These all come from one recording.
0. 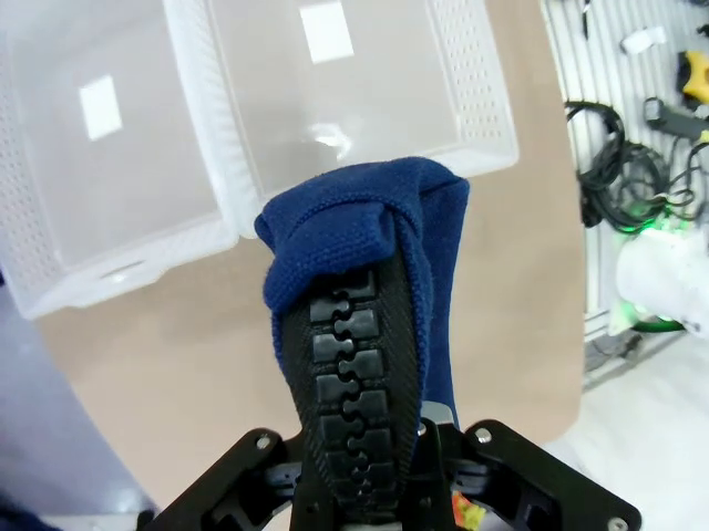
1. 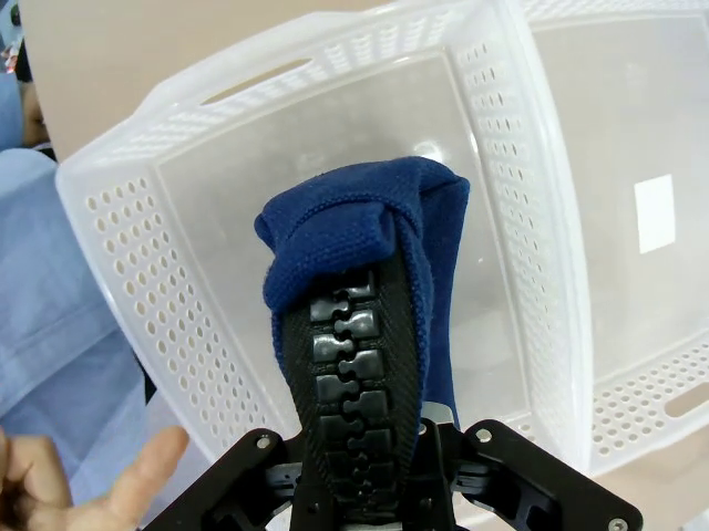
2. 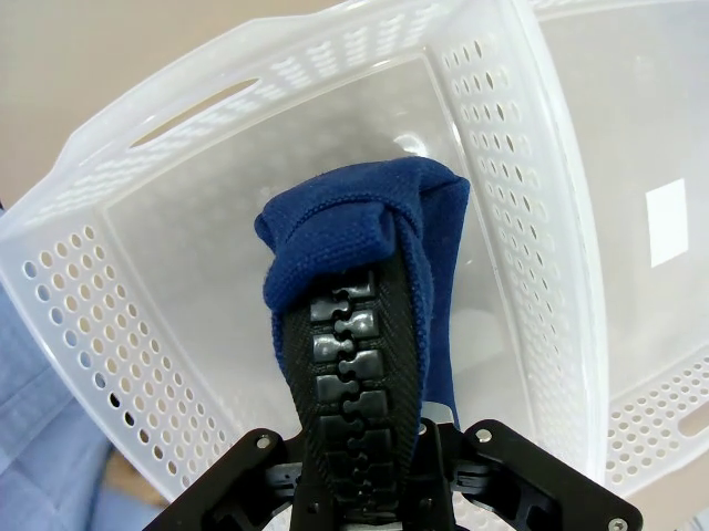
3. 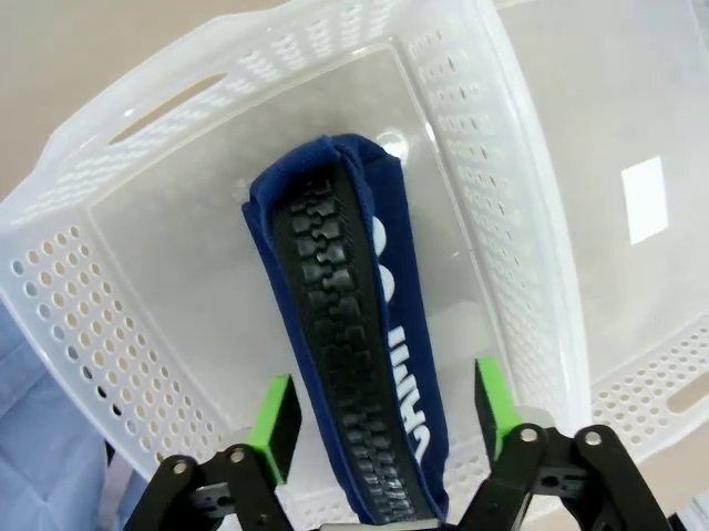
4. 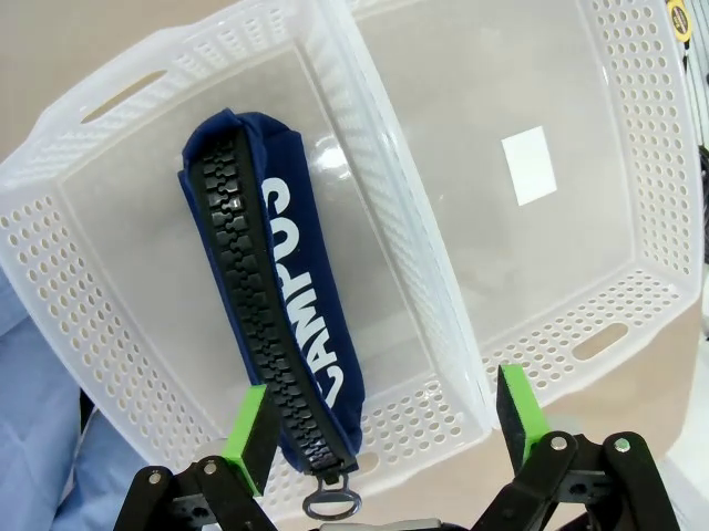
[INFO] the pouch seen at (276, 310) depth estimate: 176 millimeters
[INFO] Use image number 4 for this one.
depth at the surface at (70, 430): 307 millimeters
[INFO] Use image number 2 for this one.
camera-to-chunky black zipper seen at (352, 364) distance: 70 millimeters
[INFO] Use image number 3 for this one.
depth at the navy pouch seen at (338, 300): 118 millimeters
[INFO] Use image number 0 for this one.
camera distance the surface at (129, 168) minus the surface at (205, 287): -48 millimeters
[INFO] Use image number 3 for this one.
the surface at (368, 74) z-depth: 171 millimeters
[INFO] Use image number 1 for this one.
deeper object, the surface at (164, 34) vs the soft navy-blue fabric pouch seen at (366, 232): The surface at (164, 34)
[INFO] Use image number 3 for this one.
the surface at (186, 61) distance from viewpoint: 101 millimeters
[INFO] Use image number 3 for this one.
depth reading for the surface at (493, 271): 205 millimeters
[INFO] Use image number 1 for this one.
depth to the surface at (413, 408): 72 millimeters
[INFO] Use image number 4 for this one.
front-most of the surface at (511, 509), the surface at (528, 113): The surface at (511, 509)
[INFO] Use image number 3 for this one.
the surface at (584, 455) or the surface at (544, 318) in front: The surface at (584, 455)
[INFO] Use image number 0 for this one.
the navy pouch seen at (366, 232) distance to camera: 70 millimeters
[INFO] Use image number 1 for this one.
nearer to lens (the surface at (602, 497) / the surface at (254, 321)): The surface at (602, 497)
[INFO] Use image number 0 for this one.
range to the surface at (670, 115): 462 millimeters
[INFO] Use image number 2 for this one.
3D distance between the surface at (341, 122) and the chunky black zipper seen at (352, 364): 133 millimeters
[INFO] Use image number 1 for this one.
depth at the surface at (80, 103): 202 millimeters
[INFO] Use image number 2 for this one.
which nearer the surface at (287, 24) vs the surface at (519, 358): The surface at (287, 24)
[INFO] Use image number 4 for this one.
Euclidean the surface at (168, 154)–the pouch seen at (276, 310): 129 millimeters
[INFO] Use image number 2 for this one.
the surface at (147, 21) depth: 148 millimeters
